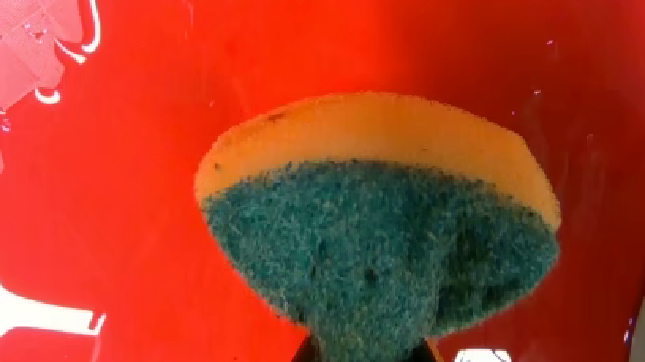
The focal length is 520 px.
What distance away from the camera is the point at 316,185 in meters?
0.074

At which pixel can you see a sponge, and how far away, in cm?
(375, 218), 7.3 cm

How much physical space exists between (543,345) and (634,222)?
0.053m

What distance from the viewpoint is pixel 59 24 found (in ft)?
0.420

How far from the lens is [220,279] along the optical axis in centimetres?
15.2

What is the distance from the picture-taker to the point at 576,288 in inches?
6.66

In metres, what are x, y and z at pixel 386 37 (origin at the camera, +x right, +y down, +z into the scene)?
(0.018, -0.039, 0.137)

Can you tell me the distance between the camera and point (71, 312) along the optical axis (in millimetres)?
150

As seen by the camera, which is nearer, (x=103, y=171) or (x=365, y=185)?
(x=365, y=185)

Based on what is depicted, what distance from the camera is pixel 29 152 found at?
5.36 inches

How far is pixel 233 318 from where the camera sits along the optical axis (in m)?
0.157

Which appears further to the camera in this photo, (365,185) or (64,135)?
(64,135)

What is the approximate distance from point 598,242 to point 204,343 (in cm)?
13.0

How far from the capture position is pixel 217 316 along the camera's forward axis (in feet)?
0.512

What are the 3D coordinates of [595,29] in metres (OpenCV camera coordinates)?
(0.081, -0.045, 0.143)

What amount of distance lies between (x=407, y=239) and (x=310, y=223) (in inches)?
0.55

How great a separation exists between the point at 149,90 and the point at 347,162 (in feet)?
0.261
